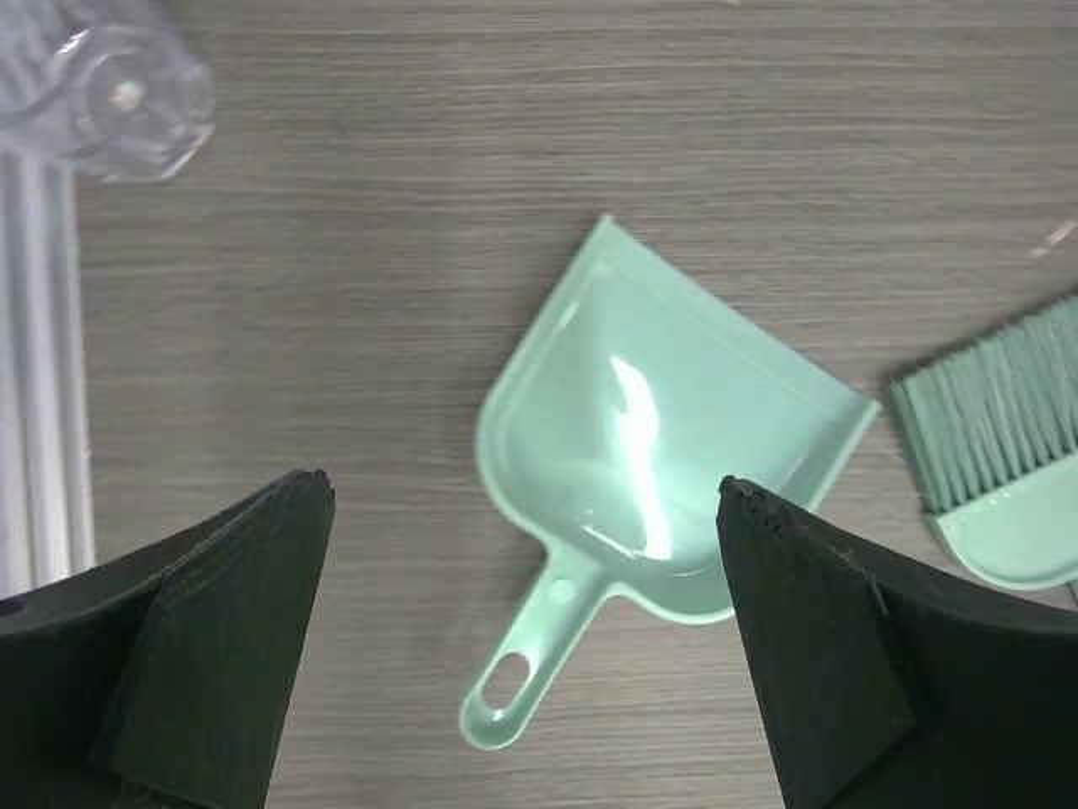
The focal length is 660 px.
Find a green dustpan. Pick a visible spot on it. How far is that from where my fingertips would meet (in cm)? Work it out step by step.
Where the fingertips would meet: pixel (525, 489), depth ≈ 14.9 cm
Green dustpan: pixel (637, 395), depth ≈ 28.8 cm
Forward = object depth - fingertip depth = 28.8 - 14.9 = 13.9 cm
Right of the fingertips ≈ 4.5 cm
Down from the fingertips ≈ -2.4 cm
Total distance = sqrt(forward^2 + right^2 + down^2) = sqrt(13.9^2 + 4.5^2 + (-2.4)^2) = 14.8 cm
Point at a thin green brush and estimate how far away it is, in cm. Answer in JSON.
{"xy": [986, 417], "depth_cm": 29.2}
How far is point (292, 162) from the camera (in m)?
0.28
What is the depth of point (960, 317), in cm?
29.0
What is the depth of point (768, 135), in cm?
28.2
